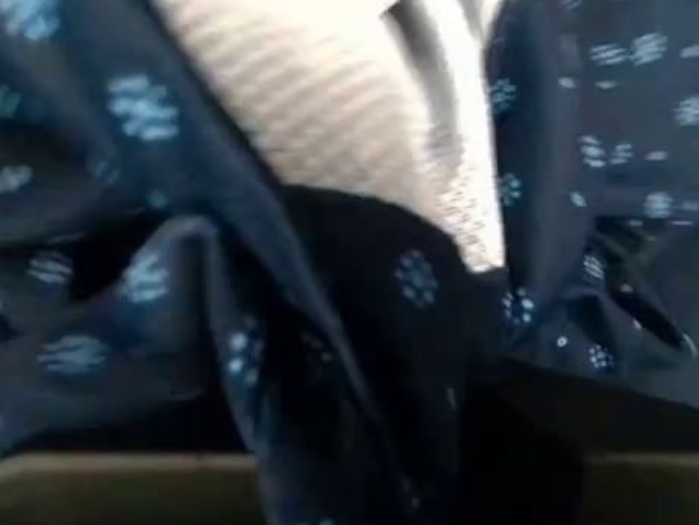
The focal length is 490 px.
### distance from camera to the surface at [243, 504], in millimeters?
39

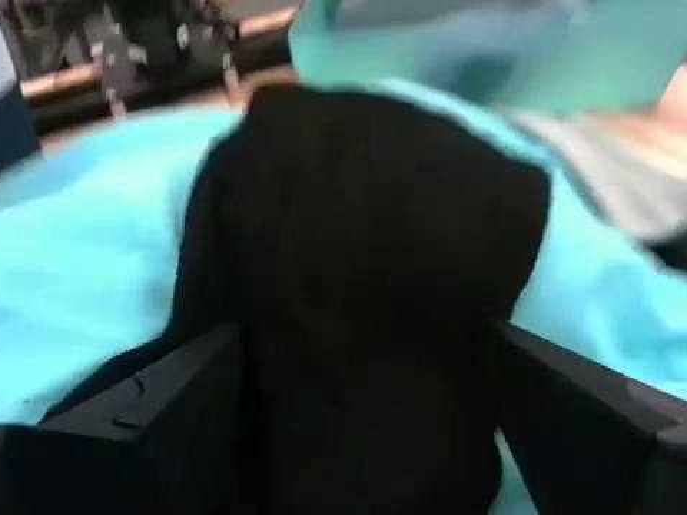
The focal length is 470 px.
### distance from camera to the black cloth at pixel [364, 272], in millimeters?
111

